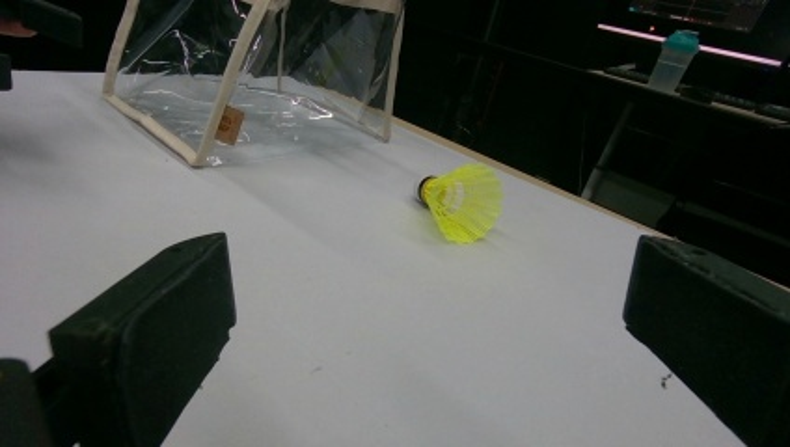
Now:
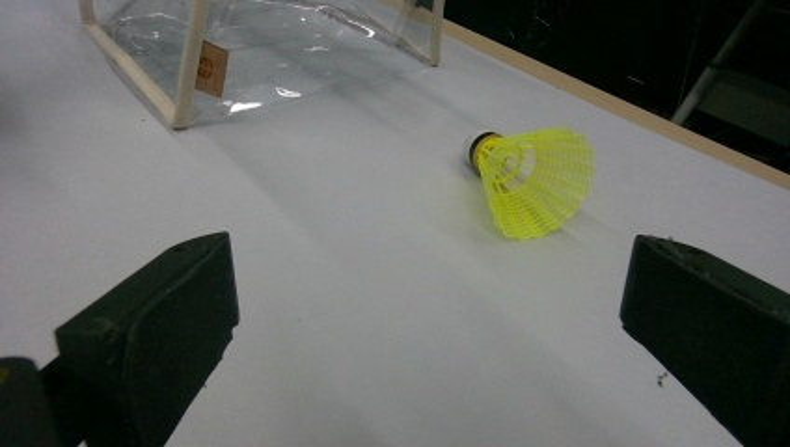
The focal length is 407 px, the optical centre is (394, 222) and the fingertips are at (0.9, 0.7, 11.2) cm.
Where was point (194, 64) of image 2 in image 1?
[217, 119]
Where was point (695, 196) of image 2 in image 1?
[574, 225]
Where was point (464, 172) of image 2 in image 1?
[415, 205]
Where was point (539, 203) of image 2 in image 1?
[468, 221]
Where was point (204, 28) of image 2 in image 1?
[229, 96]
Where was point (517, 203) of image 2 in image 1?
[453, 221]
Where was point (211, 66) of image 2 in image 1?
[230, 122]
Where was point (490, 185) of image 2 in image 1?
[434, 211]
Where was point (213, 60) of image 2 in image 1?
[232, 118]
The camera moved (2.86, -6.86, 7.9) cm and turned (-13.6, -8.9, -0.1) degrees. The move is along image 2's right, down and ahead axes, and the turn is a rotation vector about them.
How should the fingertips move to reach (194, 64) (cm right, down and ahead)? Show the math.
In image 1: (217, 119)
Lens distortion: small
Corrected for the turn = (217, 119) rotated by (13.6, 8.9, 0.1) degrees = (276, 16)
Shift in x = 276 - 194 = 82 px
Pixels from centre = 276 - 394 = -118 px
Depth = (focal length * move right - pixels from centre * move ahead) / shift = (407 * 2.86 - (-118) * 7.9) / 82 = (1164.02 - (-932.2)) / 82 = 2096.22 / 82 = 25.6 cm
Right of the camera: about -12.6 cm
Down from the camera: about -10.1 cm
Offset = (right, down, depth) - fingertips = (-12.6, -10.1, 25.6) - (0.9, 0.7, 11.2) = (-13.5, -10.8, 14.4) cm
Between the fingers? no
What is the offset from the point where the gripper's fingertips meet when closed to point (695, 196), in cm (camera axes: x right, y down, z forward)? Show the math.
In image 1: (574, 225)
Lens distortion: small
Corrected for the turn = (574, 225) rotated by (13.6, 8.9, 0.1) degrees = (663, 123)
Shift in y = 123 - 196 = -73 px
Pixels from centre = 123 - 222 = -99 px
Depth = (focal length * move down - pixels from centre * move ahead) / shift = (407 * (-6.86) - (-99) * 7.9) / (-73) = (-2792.02 - (-782.1)) / (-73) = -2009.92 / (-73) = 27.5 cm
Right of the camera: about 20.6 cm
Down from the camera: about -1.8 cm
Offset = (right, down, depth) - fingertips = (20.6, -1.8, 27.5) - (0.9, 0.7, 11.2) = (19.7, -2.5, 16.3) cm
Between the fingers? no
